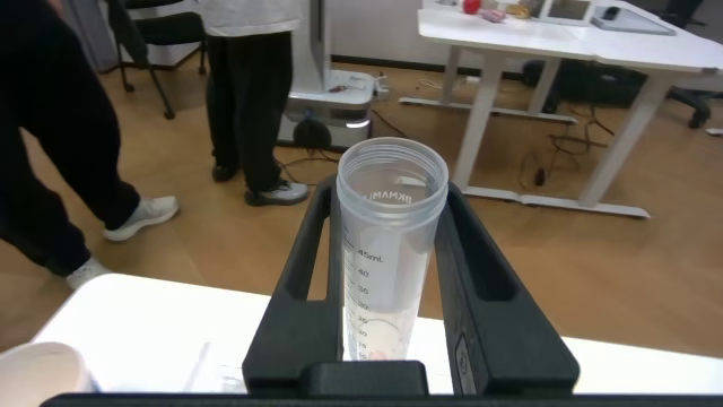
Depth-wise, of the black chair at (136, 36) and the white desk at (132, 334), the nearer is the white desk.
